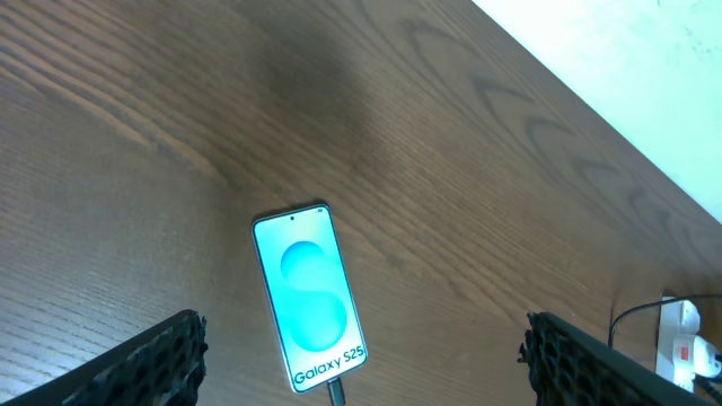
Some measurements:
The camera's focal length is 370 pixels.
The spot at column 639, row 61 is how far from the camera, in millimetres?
The spot at column 639, row 61 sits about 464mm away.
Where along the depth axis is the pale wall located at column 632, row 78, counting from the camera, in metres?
About 0.488m.
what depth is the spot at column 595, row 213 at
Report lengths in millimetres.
520mm from the camera.
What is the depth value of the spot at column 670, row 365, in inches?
I'd estimate 20.7in.
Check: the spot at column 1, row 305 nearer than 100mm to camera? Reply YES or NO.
NO
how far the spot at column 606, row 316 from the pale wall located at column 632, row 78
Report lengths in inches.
Estimated: 12.8in.
